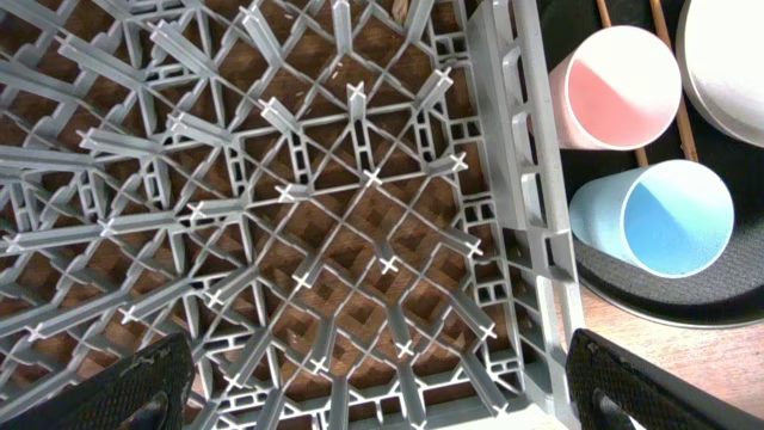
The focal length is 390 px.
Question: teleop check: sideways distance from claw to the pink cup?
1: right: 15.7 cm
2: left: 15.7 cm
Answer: 1

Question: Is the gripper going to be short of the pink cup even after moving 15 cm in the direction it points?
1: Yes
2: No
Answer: 1

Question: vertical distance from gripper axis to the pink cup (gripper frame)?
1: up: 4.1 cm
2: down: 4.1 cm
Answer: 1

